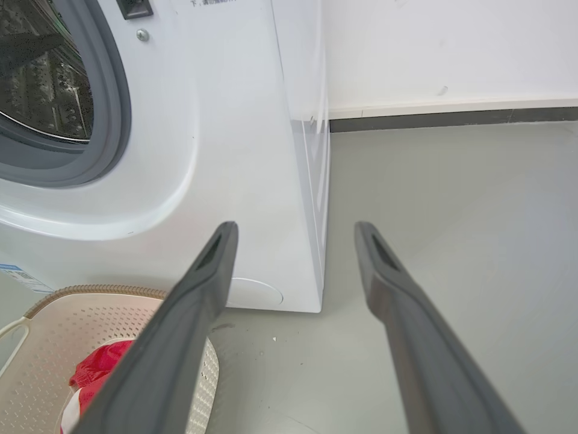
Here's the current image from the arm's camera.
I want to know how far pixel (178,314) is from the camera. Round it. Spell it out.
seven centimetres
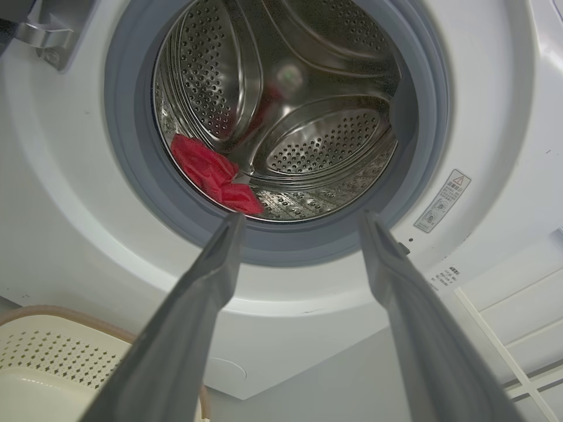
I want to know how far pixel (60,339) is from the camera. Round it. Spell it out.
forty centimetres
